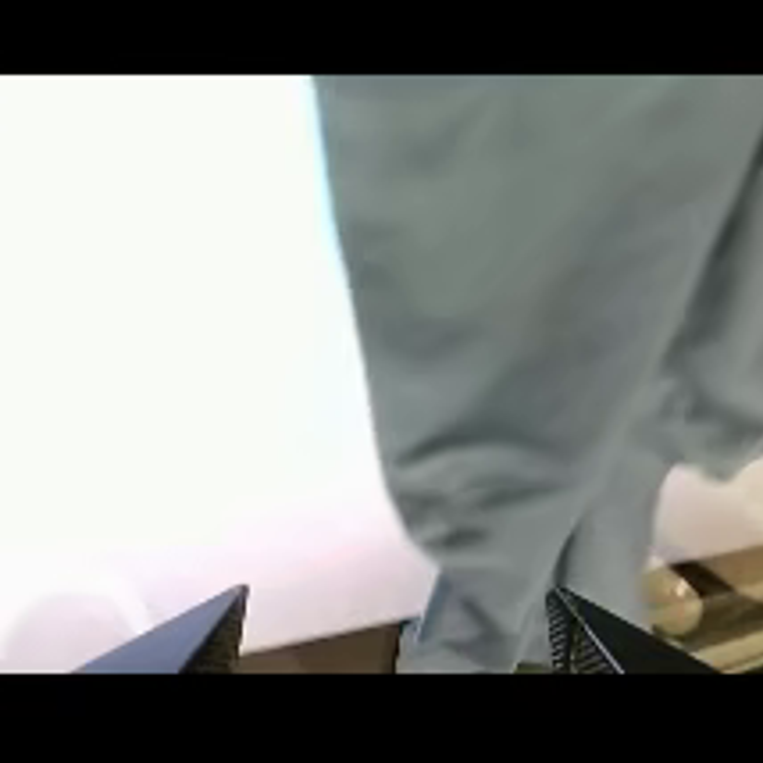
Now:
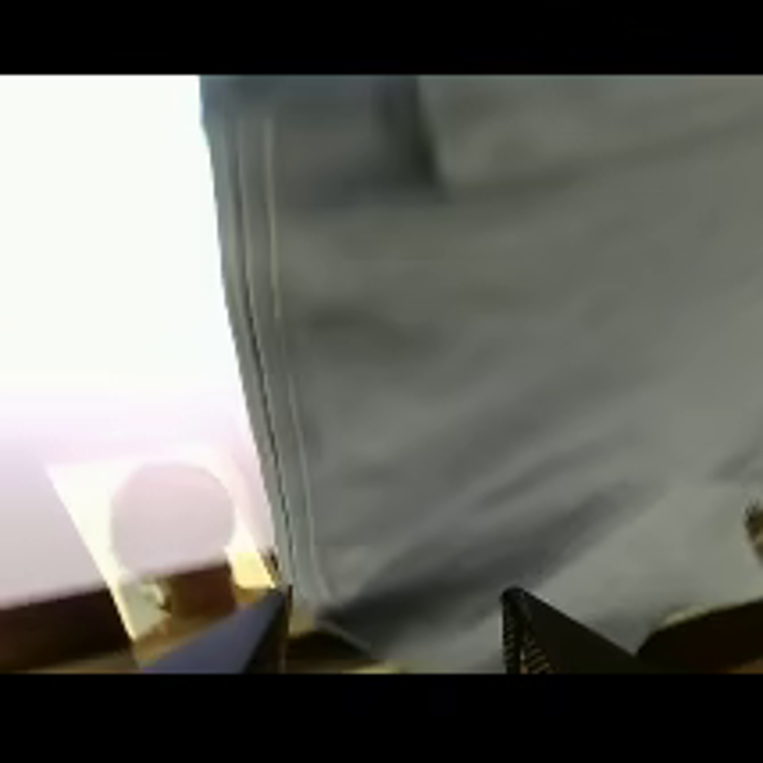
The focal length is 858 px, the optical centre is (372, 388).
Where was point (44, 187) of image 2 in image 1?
[41, 335]
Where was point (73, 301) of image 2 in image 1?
[52, 428]
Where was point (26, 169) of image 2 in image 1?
[29, 321]
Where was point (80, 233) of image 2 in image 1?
[65, 372]
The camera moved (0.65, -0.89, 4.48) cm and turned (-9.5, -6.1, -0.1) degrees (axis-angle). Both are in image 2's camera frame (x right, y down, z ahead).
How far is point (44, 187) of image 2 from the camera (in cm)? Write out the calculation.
Same point in image 1: (41, 335)
Lens distortion: small
With the camera's turn undone = (41, 335) rotated by (9.5, 6.1, 0.1) degrees = (136, 193)
Disparity in x = 136 − 44 = 92 px
Pixels from centre = 136 − 372 = -236 px
Depth = (focal length × move right − pixels from centre × move ahead) / disparity = (858 × 0.65 − (-236) × 4.48) / 92 = (557.7 − (-1057.28)) / 92 = 1614.98 / 92 = 17.6 cm
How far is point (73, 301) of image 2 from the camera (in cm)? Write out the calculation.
Same point in image 1: (52, 428)
Lens distortion: small
With the camera's turn undone = (52, 428) rotated by (9.5, 6.1, 0.1) degrees = (151, 286)
Disparity in x = 151 − 73 = 78 px
Pixels from centre = 151 − 372 = -221 px
Depth = (focal length × move right − pixels from centre × move ahead) / disparity = (858 × 0.65 − (-221) × 4.48) / 78 = (557.7 − (-990.08)) / 78 = 1547.78 / 78 = 19.8 cm
